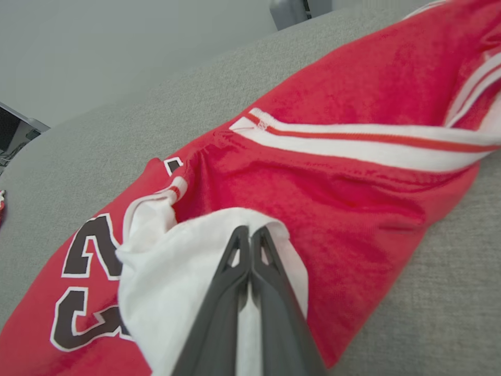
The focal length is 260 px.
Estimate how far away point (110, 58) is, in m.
0.65
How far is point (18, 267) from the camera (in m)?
0.27
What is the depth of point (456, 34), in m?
0.11
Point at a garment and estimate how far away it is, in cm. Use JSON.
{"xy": [341, 163], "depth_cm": 11.4}
